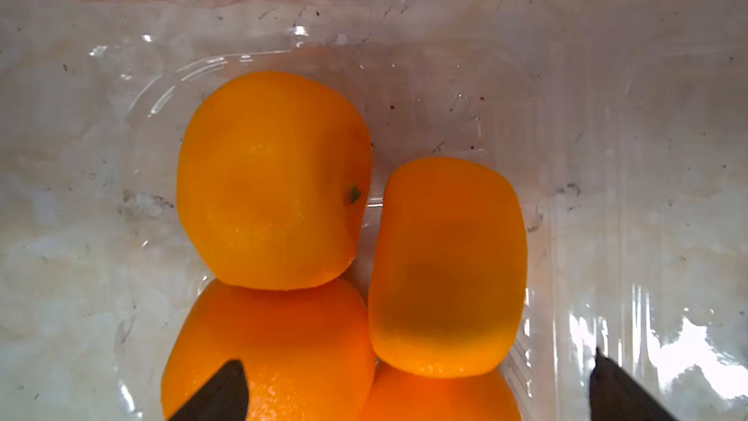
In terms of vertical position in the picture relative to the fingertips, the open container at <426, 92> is further up.
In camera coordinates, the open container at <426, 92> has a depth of 197mm.
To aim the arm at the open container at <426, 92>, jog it 5mm right and 25mm up.
